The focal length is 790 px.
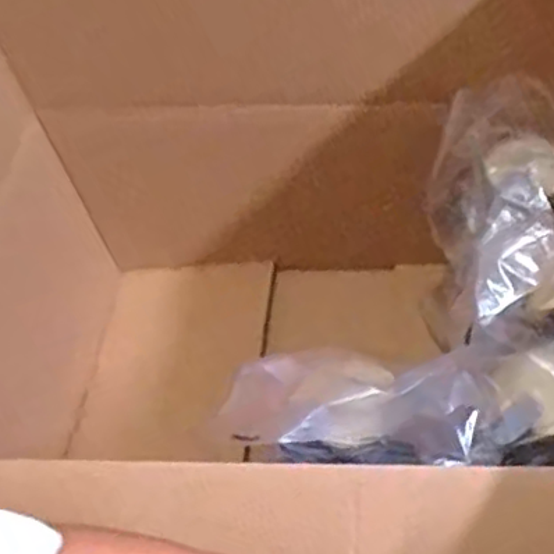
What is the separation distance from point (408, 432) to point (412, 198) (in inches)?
18.58

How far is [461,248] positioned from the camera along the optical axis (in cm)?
87.1

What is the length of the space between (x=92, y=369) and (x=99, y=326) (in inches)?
2.39

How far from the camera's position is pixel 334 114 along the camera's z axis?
1.00 m

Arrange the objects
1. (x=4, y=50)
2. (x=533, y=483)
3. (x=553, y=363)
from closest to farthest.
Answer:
(x=533, y=483) < (x=553, y=363) < (x=4, y=50)

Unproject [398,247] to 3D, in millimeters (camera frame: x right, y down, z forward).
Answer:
(173, -40, 1122)

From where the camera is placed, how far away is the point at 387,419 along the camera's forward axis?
25.55 inches

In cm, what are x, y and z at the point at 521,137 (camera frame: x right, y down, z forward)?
(26.1, -14.7, 84.5)

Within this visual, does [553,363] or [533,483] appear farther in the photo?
[553,363]

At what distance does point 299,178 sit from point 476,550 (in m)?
0.62

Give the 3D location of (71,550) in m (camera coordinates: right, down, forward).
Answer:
(-0.098, 0.133, 0.391)

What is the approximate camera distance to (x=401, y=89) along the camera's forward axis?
95.4 centimetres

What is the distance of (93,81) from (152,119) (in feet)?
0.26

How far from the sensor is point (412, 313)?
113.4 cm

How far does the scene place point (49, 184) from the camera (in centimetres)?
109.5

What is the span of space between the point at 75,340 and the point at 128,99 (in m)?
0.33

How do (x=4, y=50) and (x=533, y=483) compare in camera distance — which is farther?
(x=4, y=50)

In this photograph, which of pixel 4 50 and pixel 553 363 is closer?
pixel 553 363

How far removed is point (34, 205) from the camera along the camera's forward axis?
110.3cm

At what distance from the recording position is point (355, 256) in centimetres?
115.1

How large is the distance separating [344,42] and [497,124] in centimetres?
25.7

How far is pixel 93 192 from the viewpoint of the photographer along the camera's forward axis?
1.12m

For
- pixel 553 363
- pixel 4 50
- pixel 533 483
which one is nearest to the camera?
pixel 533 483
